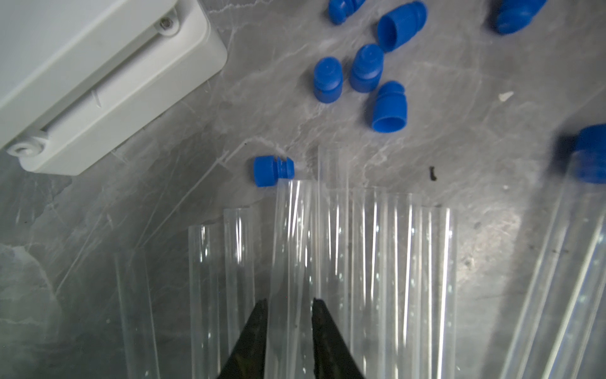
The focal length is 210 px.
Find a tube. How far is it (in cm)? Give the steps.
Position in the image: (289, 350)
Opposite edges: (271, 279), (313, 279)
Span in the image = 313 - 271 = 42 px
True span ≈ 2.4 cm
Distance = focal length · true span / span in the image = 210 · 2.4 / 42 = 12.0 cm
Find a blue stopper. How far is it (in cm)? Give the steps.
Position in the image: (367, 69)
Opposite edges: (352, 64), (382, 72)
Span in the image = √((382 - 352)² + (72 - 64)²) = 31 px
True span ≈ 1.4 cm
Distance = focal length · true span / span in the image = 210 · 1.4 / 31 = 9.5 cm
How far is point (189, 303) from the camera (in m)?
0.128
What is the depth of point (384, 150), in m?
0.111
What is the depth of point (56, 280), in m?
0.150
